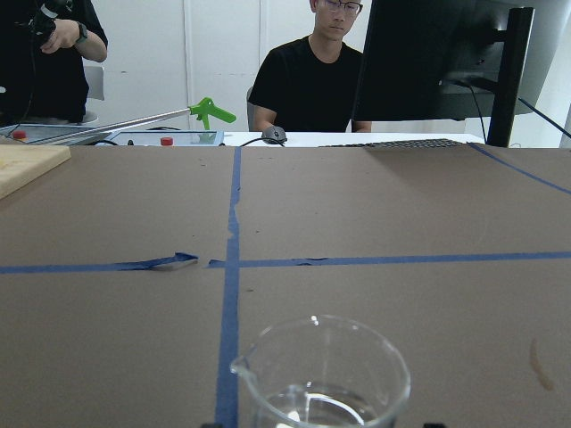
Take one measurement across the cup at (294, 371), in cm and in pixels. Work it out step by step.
Real size ≈ 8.9 cm
Endpoints: (232, 371), (409, 371)
Size in pixels = 409 - 232 = 177 px
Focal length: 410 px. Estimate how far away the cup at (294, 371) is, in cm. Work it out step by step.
Depth = focal length × real size / size in pixels = 410 × 8.9 / 177 = 20.6 cm
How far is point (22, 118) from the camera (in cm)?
141.2
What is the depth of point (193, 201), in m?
0.433
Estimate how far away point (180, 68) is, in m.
2.392
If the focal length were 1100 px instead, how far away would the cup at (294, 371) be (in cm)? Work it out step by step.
Depth = focal length × real size / size in pixels = 1100 × 8.9 / 177 = 55.3 cm
